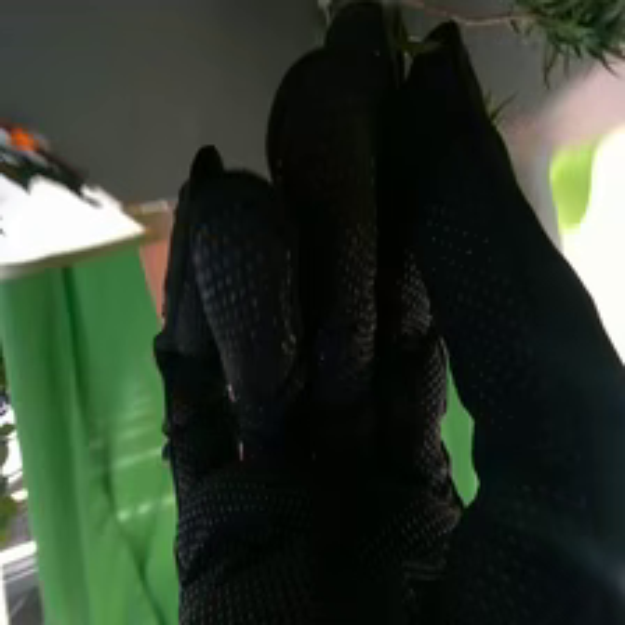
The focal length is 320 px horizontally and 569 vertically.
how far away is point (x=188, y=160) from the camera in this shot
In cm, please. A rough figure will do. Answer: Its depth is about 24 centimeters.
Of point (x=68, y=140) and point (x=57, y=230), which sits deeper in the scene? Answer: Point (x=57, y=230) is further.
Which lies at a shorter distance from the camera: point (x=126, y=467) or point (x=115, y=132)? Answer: Pretty sure it's point (x=115, y=132).
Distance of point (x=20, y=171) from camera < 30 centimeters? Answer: yes
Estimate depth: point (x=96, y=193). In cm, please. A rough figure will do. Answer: The depth is 25 centimeters.
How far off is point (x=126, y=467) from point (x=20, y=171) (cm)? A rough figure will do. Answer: I'd say 102 centimeters.
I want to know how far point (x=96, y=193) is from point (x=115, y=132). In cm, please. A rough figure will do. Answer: Straight line: 8 centimeters.
